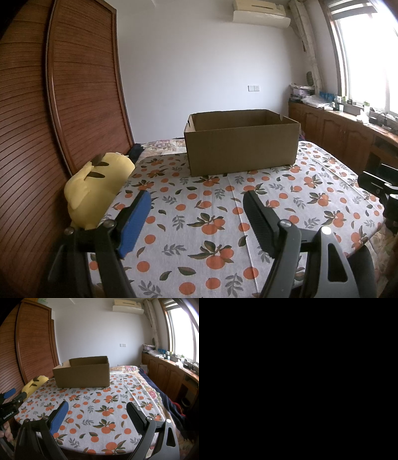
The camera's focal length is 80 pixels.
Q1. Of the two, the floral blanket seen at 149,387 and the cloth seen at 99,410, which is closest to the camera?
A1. the cloth

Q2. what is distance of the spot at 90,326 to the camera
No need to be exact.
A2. 170 cm

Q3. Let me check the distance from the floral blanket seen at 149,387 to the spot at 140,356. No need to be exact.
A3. 159 cm

